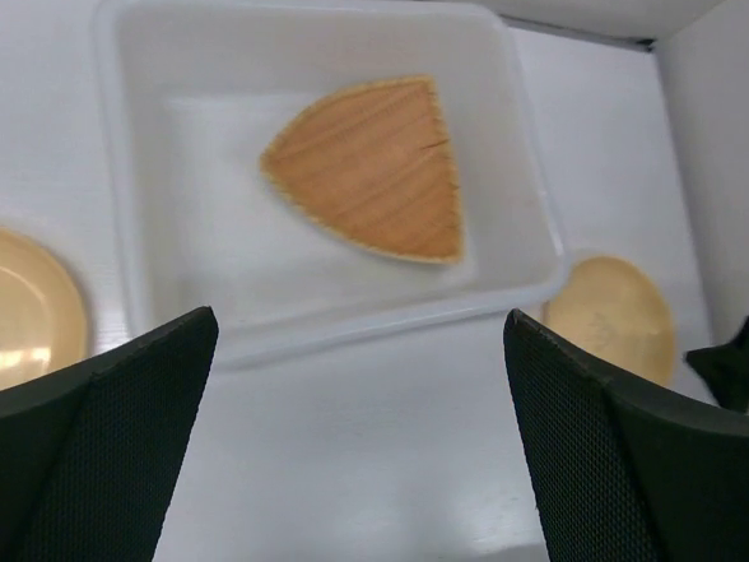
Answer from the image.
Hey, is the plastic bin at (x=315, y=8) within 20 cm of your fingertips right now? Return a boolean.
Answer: False
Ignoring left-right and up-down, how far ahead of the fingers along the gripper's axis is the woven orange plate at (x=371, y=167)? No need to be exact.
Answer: 34 cm
